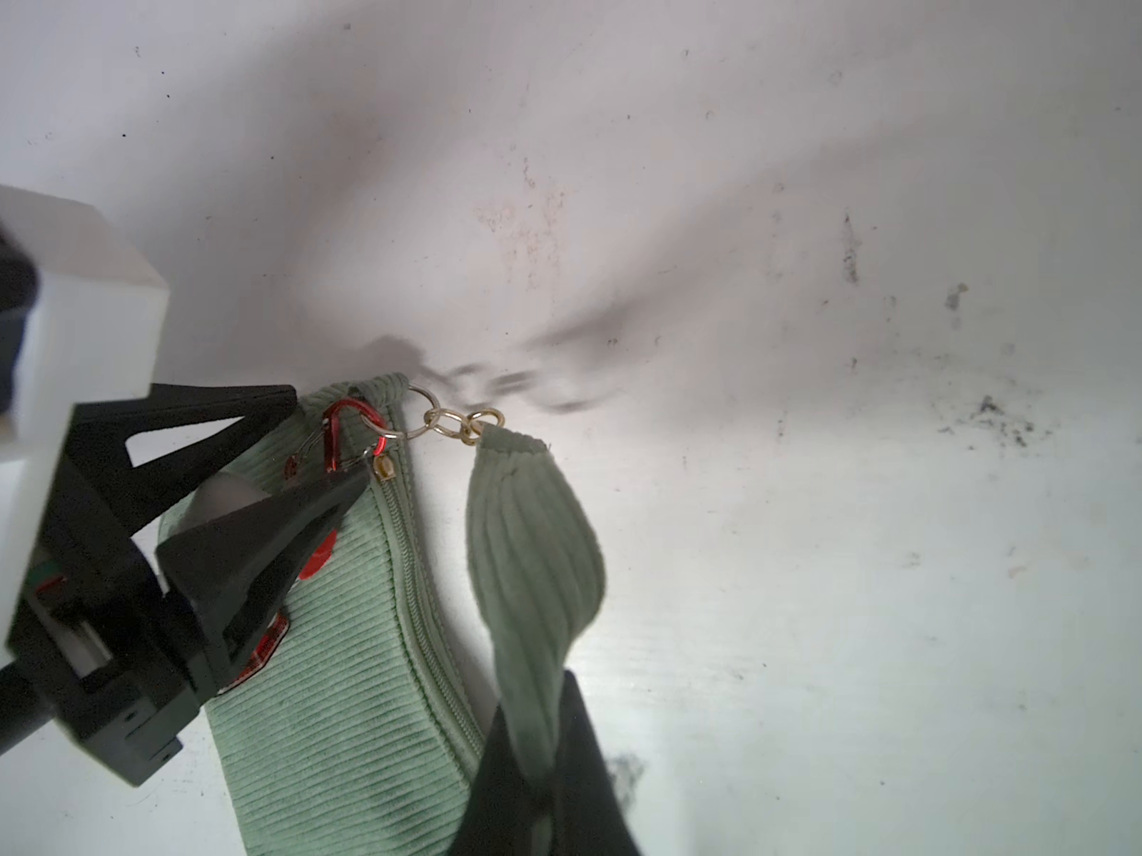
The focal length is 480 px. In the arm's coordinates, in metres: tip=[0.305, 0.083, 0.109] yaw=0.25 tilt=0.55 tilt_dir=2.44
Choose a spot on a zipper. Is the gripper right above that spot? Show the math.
Zipper: at (415, 593)
Going straight down, the gripper lands at: (627, 555)
Offset right in the image: about -0.088 m
Offset up in the image: about -0.021 m
Image right, in the arm's axes = (cos(yaw), sin(yaw)) = (cos(0.25), sin(0.25)) = (0.969, 0.247)
Image up, in the arm's axes = (-sin(yaw), cos(yaw)) = (-0.247, 0.969)
Move = offset right * image right + offset up * image up = -0.088 * (0.969, 0.247) + (-0.021) * (-0.247, 0.969) = (-0.080, -0.042) m
New position = tip + move = (0.305, 0.083) + (-0.080, -0.042) = (0.225, 0.041) m
Distance to move = sqrt((-0.080)^2 + (-0.042)^2) = 0.090 m
Lined up (within 0.02 m)? 0.090 >= 0.02, so no
